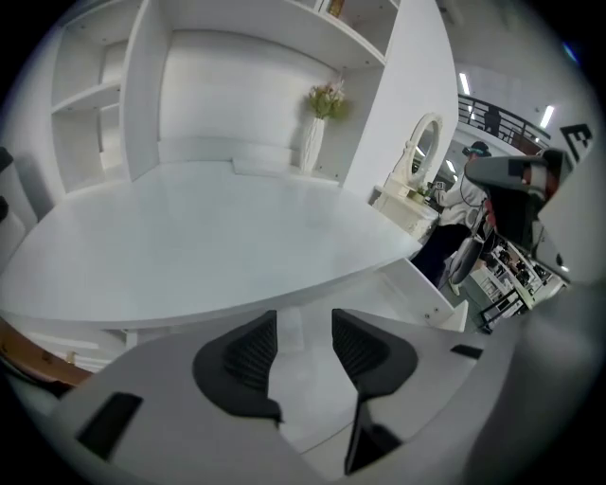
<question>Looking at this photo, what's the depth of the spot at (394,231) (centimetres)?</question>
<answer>34.9 centimetres</answer>
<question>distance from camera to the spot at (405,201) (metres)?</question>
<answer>0.920 metres</answer>
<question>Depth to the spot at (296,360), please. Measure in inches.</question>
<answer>7.3 inches</answer>
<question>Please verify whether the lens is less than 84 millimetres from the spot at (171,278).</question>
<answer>Nope</answer>
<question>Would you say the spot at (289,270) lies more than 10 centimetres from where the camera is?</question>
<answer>Yep</answer>
